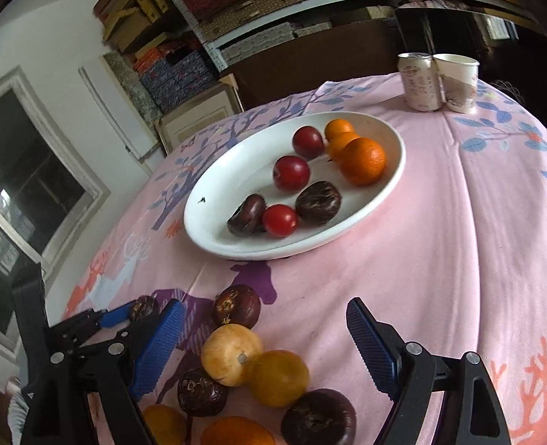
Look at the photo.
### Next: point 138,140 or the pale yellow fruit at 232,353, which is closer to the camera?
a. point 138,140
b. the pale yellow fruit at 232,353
b

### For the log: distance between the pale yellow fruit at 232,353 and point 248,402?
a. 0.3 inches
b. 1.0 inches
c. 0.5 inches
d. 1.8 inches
d

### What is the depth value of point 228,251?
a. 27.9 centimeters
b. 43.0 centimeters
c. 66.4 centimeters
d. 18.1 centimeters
d

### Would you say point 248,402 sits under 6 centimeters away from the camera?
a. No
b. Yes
a

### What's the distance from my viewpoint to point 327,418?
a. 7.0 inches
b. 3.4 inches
b

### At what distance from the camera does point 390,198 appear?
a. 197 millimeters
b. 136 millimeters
a

